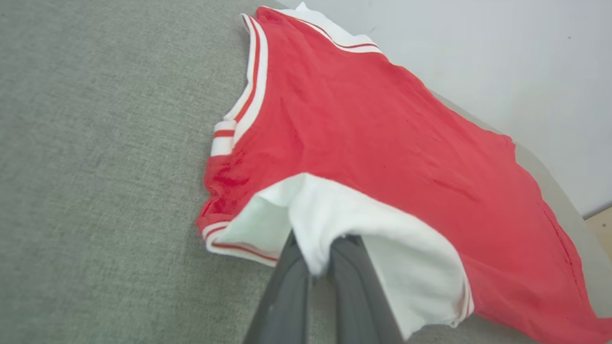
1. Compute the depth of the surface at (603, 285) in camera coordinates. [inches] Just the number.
15.8
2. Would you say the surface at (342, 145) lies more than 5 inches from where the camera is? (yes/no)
yes
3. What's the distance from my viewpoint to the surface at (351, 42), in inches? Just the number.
14.6
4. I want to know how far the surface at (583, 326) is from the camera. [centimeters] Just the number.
26.7
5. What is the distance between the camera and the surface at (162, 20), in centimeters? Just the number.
23.0
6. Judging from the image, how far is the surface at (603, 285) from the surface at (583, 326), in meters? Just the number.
0.222
